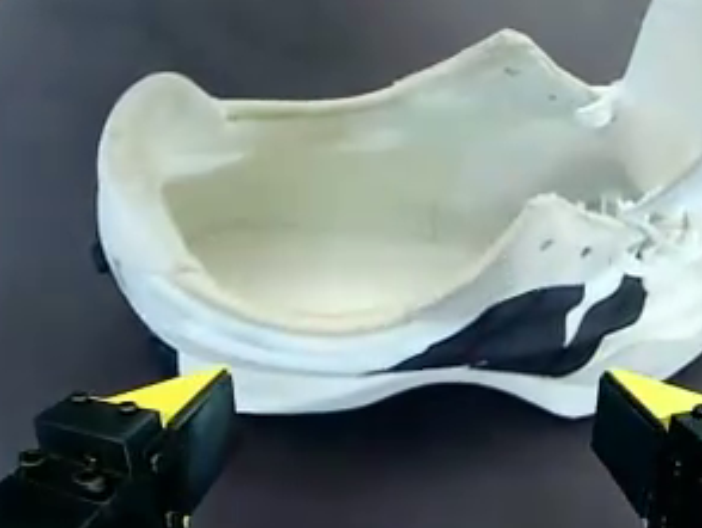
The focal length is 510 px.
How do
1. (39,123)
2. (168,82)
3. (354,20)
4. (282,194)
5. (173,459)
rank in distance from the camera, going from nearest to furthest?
(173,459) < (168,82) < (282,194) < (39,123) < (354,20)

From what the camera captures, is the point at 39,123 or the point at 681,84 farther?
the point at 39,123

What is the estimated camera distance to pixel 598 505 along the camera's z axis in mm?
178

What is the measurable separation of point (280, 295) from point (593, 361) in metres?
0.117

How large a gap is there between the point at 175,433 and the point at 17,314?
178mm

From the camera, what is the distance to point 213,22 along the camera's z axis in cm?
29.6

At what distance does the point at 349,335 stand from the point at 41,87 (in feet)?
0.905

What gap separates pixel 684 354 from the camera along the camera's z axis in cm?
17.7

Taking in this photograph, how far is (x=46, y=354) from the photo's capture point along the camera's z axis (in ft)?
0.647

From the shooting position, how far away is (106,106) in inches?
10.26

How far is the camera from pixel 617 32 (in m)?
0.319

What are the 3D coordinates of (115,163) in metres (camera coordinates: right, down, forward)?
(-0.055, -0.021, 0.106)

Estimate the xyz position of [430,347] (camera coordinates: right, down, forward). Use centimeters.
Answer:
(2.1, 2.3, 13.6)

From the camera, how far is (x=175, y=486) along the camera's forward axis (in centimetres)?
8.2

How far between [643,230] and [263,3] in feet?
0.938

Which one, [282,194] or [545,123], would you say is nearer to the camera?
[545,123]

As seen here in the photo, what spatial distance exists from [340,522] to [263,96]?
8.53 inches

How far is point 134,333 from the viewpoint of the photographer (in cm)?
20.6

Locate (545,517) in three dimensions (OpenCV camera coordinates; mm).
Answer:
(75, 107, 177)

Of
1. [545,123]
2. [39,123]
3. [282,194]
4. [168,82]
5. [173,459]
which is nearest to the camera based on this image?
[173,459]

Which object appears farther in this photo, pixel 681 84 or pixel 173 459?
pixel 681 84

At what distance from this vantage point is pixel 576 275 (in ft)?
0.423

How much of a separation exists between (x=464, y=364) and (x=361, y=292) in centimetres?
4.8
